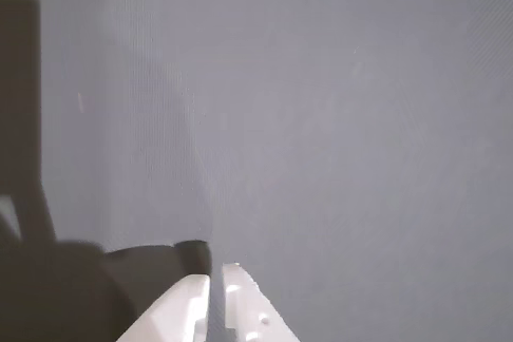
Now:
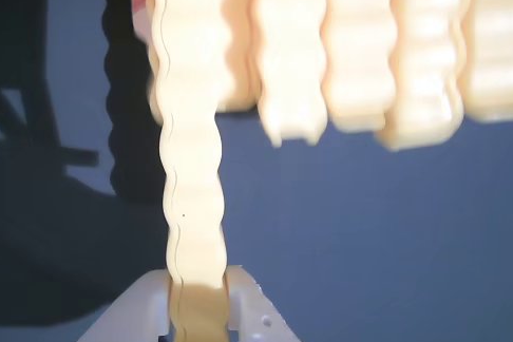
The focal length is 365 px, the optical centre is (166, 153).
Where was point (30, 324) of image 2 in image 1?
out of view
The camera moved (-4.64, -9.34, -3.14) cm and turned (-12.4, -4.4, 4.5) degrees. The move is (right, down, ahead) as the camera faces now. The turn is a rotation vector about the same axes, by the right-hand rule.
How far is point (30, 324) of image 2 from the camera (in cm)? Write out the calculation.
Same point in image 1: out of view, so can't triangulate
Depth by eye ≈ 12.7 cm
